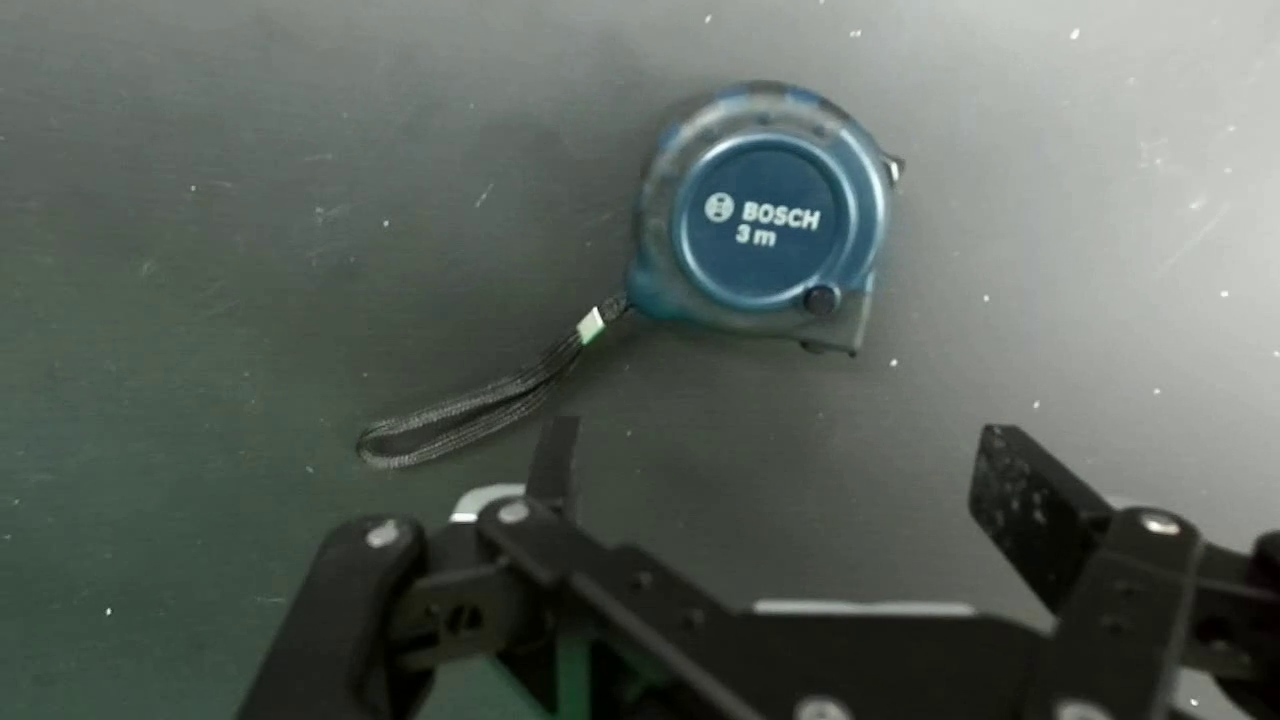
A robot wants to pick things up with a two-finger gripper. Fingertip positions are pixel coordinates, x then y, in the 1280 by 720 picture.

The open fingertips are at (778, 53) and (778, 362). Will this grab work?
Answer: Yes

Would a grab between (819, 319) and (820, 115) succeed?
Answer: No

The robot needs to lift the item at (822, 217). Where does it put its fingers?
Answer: [[603, 308], [896, 127]]

